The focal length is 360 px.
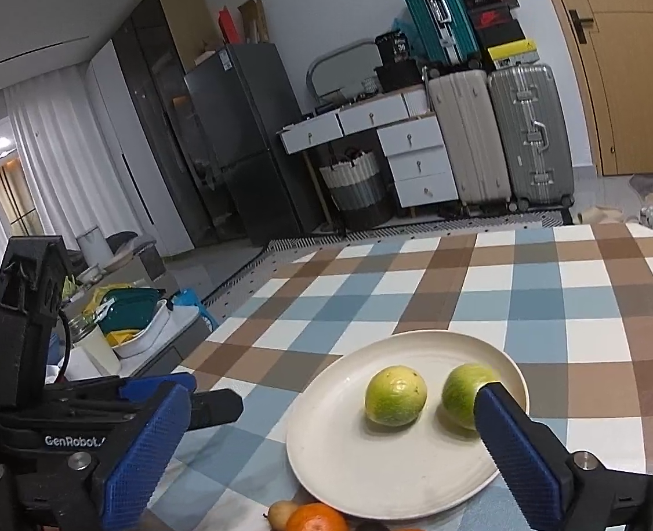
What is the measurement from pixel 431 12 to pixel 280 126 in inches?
54.45

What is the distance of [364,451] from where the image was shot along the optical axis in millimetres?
261

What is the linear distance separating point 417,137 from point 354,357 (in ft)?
5.98

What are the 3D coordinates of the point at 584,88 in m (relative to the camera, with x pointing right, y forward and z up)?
(1.706, 1.692, 1.222)

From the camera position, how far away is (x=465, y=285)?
44.3 cm

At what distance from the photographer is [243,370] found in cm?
43.5

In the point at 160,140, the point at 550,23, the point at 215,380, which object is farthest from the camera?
the point at 160,140

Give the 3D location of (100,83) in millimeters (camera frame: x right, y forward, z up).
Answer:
(-2527, 3019, 2089)

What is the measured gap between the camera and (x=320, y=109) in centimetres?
219.0

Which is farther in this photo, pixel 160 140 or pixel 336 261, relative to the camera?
pixel 160 140

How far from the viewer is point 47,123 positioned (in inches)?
107.93

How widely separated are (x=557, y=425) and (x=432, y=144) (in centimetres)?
189.7

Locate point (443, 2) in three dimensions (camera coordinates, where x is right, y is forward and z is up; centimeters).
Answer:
(61.1, 144.7, 142.6)

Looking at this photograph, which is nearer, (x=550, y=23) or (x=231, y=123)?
(x=550, y=23)

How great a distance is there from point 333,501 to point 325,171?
2234mm

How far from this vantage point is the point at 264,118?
2364 millimetres

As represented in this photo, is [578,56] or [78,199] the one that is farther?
[78,199]

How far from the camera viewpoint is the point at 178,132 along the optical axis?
2.97 m

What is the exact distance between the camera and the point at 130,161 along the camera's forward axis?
3.41 meters

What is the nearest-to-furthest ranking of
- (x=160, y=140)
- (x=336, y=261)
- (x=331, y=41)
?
1. (x=336, y=261)
2. (x=331, y=41)
3. (x=160, y=140)

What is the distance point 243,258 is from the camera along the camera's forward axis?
2.75 meters

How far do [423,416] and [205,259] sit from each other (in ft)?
10.62

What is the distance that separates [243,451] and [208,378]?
0.16m
